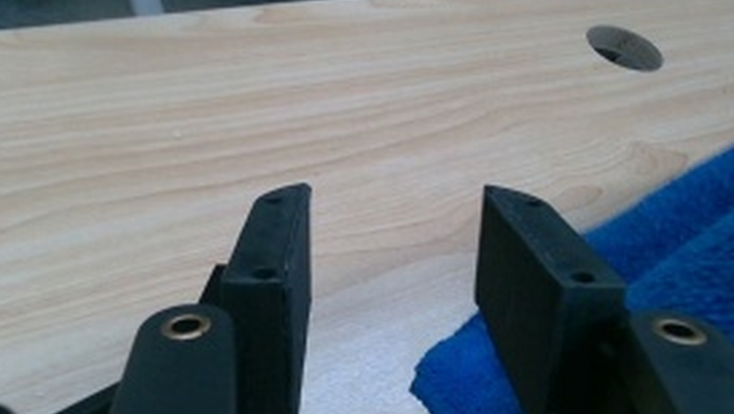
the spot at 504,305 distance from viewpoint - 94 mm
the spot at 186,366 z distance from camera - 61 mm
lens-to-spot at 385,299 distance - 215 mm
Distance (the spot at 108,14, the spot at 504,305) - 1466 mm
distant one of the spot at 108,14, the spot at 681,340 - The spot at 108,14
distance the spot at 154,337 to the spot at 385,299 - 154 mm
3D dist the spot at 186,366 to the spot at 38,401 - 137 mm
